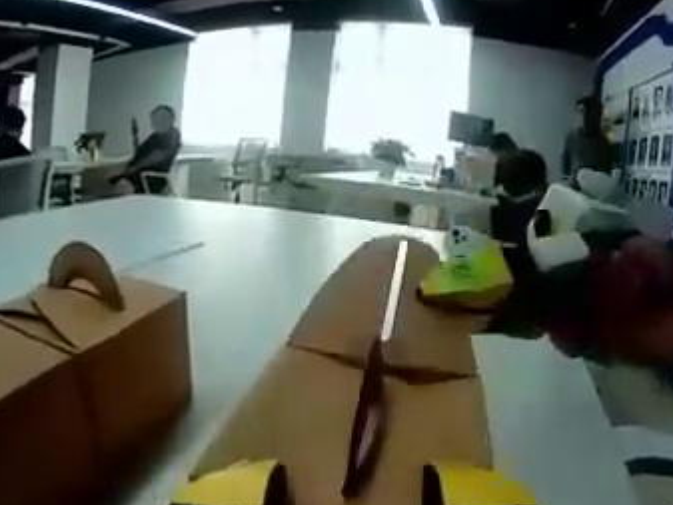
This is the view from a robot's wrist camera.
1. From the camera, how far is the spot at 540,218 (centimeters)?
28.7 cm
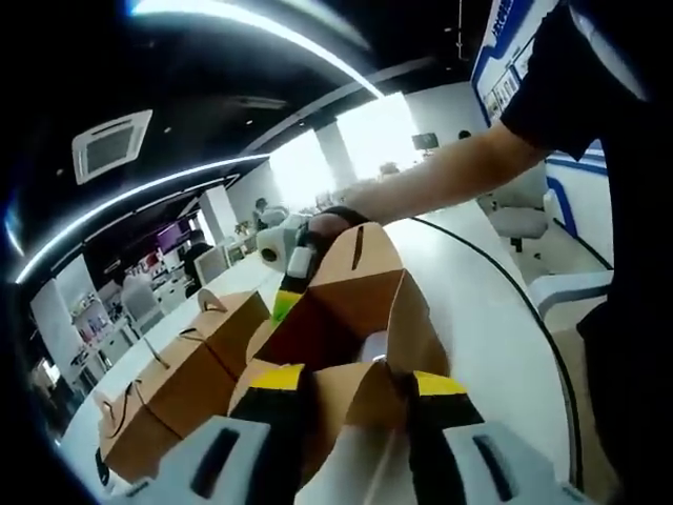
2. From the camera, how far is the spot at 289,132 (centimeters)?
421.6 cm
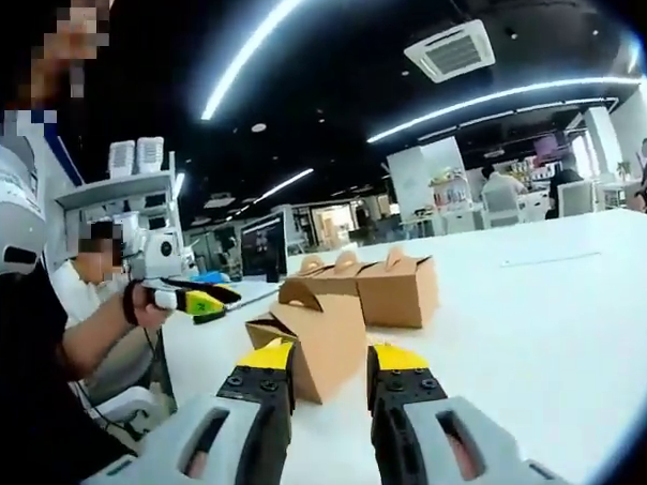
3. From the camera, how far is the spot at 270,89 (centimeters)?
222.2 cm
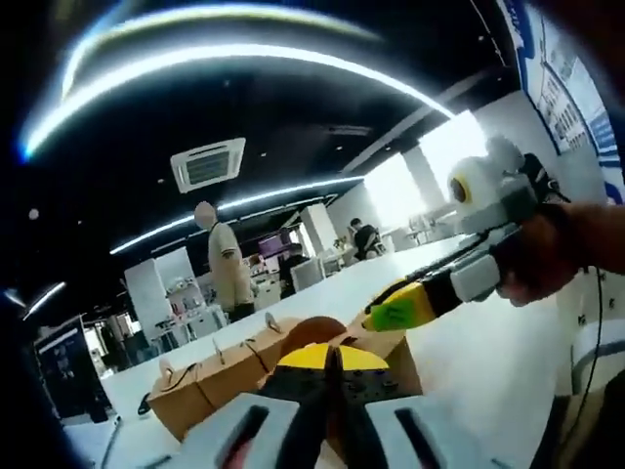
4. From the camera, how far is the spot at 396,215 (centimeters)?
500.4 cm
